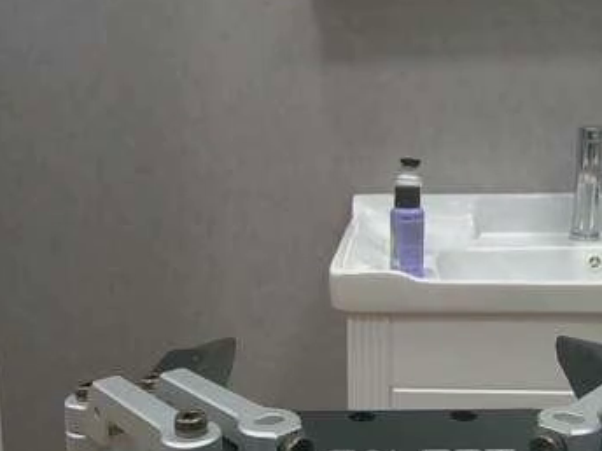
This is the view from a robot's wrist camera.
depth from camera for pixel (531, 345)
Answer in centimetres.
77.0

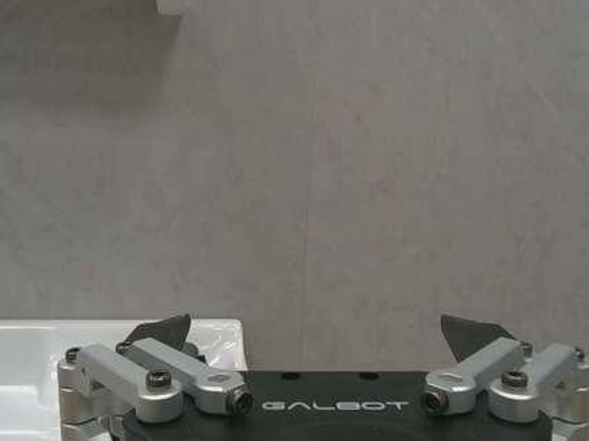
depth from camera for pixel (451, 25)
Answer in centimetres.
67.4

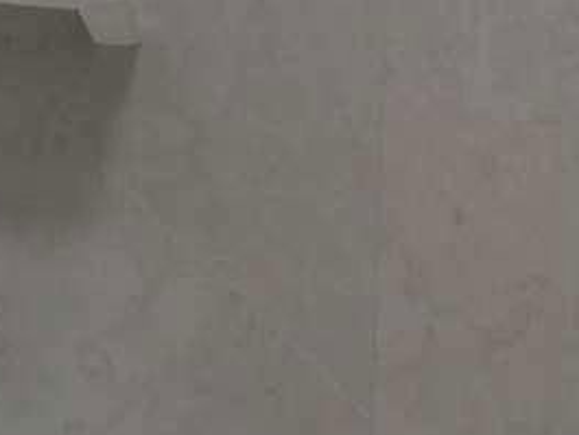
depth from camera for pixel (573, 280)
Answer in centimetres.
60.8

